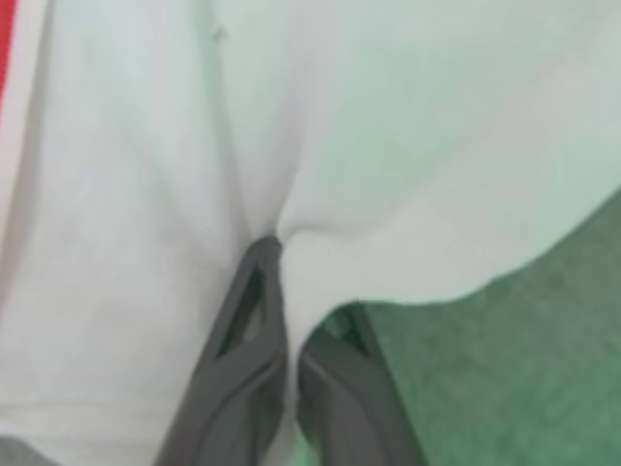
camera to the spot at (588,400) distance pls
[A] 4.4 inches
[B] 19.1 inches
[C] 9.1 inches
[A] 4.4 inches
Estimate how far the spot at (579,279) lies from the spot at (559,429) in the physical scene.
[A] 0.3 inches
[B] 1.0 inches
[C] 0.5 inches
[B] 1.0 inches
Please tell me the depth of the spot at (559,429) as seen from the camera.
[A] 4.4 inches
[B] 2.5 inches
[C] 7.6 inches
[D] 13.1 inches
[A] 4.4 inches
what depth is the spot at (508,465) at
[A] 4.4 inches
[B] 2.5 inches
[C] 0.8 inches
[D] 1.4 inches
[A] 4.4 inches
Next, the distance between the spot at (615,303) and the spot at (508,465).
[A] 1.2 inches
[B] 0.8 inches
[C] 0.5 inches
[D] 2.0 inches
[A] 1.2 inches
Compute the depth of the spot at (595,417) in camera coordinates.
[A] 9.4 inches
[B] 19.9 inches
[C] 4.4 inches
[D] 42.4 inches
[C] 4.4 inches
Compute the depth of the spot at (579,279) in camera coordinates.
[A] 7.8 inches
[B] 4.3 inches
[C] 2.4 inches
[B] 4.3 inches
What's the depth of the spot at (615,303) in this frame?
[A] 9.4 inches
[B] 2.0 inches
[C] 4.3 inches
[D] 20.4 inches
[C] 4.3 inches
